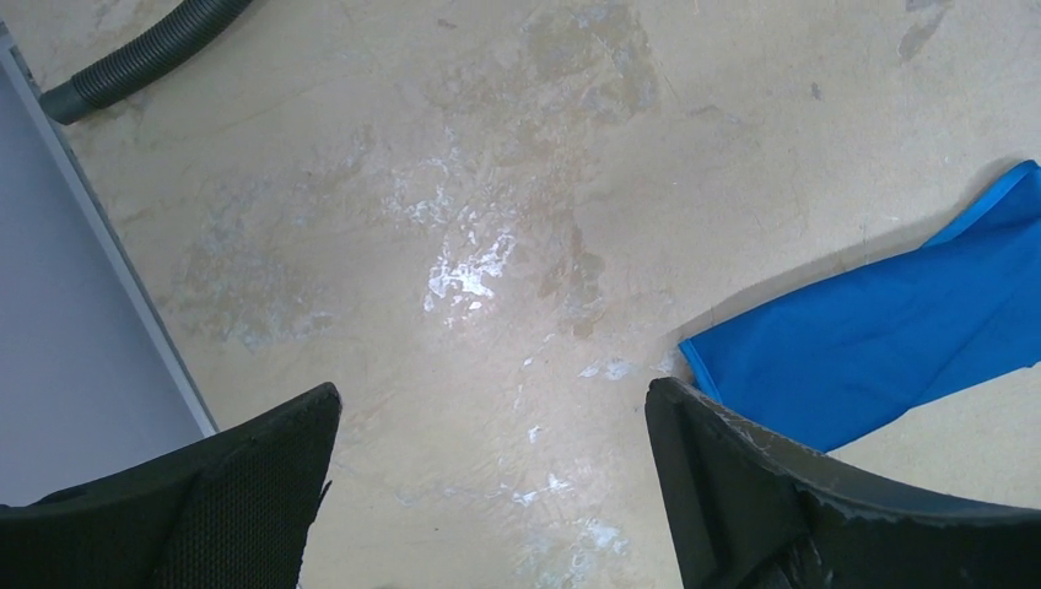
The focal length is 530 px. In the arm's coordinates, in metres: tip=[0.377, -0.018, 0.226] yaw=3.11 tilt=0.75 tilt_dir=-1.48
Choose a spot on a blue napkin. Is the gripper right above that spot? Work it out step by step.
Blue napkin: at (905, 330)
Going straight down, the gripper lands at: (549, 310)
Offset right in the picture ~ 0.213 m
Offset up in the picture ~ -0.005 m
Picture right, in the arm's axes = (cos(yaw), sin(yaw)) = (cos(3.11), sin(3.11)) = (-1.000, 0.032)
Picture up, in the arm's axes = (-sin(yaw), cos(yaw)) = (-0.032, -1.000)
Move = offset right * picture right + offset up * picture up = 0.213 * (-1.000, 0.032) + (-0.005) * (-0.032, -1.000) = (-0.213, 0.012) m
Target = tip + move = (0.377, -0.018) + (-0.213, 0.012) = (0.164, -0.006) m
Distance to move = sqrt((-0.213)**2 + 0.012**2) = 0.213 m
Lined up (within 0.02 m)? 0.213 >= 0.02, so no
